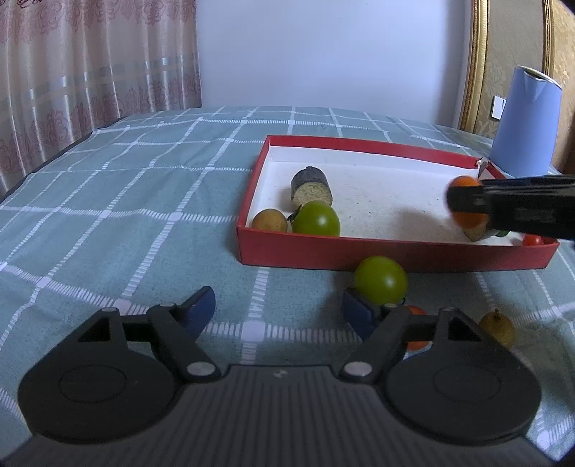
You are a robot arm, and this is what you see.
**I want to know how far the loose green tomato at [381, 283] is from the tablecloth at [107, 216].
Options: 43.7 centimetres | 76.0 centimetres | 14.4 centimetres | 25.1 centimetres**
25.1 centimetres

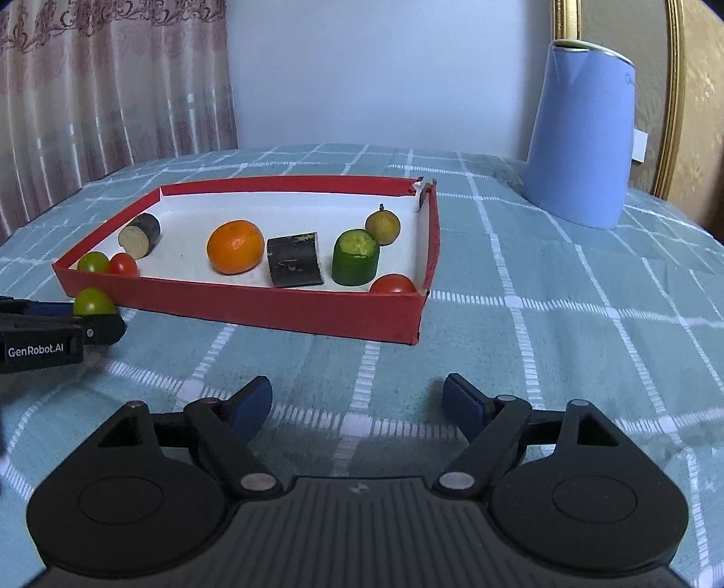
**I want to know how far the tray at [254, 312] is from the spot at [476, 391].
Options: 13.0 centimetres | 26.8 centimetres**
13.0 centimetres

